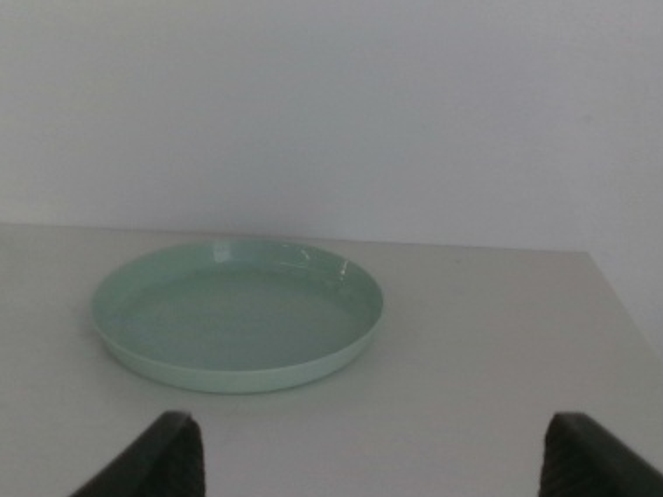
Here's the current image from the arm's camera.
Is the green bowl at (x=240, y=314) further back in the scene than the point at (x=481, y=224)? no
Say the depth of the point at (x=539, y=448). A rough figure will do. Close to 41 cm.
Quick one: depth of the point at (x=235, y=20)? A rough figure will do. 58 cm, roughly.
